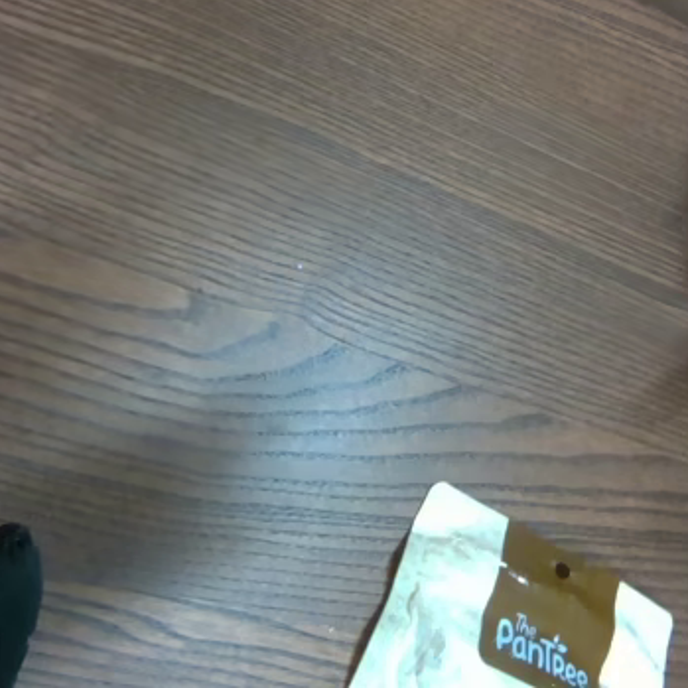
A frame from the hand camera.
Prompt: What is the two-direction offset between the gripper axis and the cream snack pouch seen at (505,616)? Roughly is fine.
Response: Shift 0.06 meters to the right and 0.17 meters down.

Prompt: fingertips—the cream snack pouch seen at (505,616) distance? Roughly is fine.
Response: Around 0.22 meters, I'd say.

